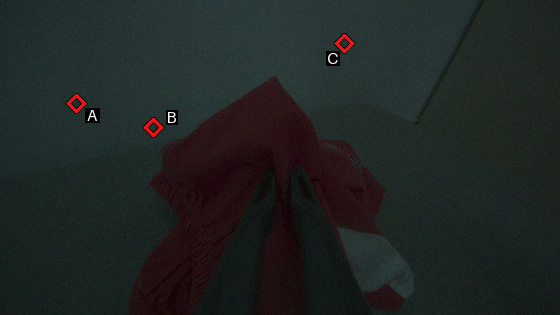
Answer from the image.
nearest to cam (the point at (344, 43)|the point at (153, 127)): the point at (153, 127)
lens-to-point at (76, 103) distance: 31.6 centimetres
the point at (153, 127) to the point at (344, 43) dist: 52.9 centimetres
